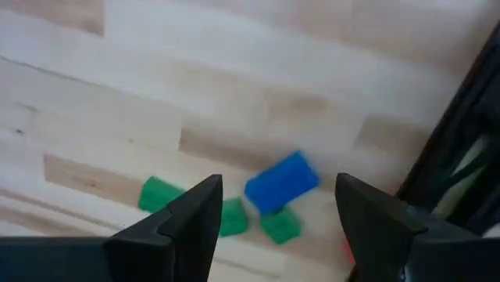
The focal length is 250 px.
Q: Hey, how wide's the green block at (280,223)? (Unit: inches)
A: 1.4
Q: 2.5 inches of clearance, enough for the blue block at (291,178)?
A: Yep.
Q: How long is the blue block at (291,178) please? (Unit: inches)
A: 2.5
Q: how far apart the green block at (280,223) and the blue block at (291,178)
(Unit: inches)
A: 2.1
